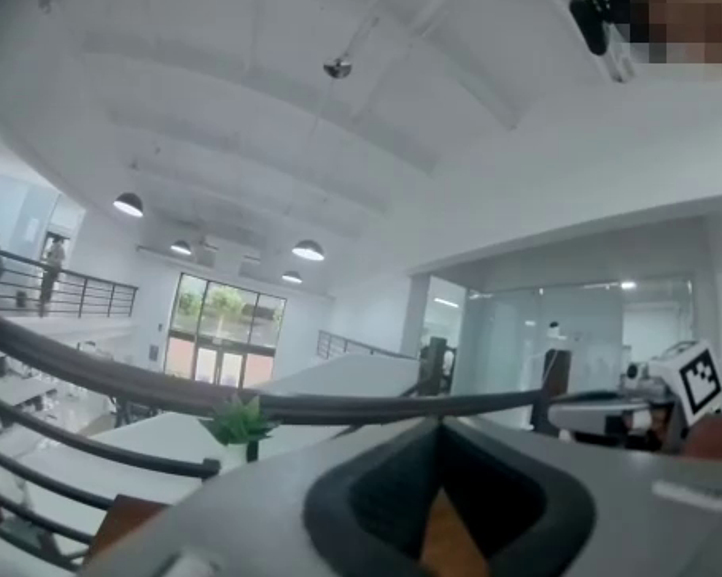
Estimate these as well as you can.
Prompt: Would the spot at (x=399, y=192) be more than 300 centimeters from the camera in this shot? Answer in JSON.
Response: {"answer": true}

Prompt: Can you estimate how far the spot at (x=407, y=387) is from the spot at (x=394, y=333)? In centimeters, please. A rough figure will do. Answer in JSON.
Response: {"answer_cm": 138}

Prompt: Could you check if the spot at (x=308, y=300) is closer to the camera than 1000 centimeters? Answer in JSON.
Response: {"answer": true}

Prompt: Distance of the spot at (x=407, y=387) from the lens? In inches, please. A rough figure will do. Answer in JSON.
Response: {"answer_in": 106}

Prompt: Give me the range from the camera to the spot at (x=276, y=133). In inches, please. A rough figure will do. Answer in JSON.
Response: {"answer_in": 144}

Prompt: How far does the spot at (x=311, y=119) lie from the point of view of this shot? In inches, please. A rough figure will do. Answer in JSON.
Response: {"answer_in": 127}

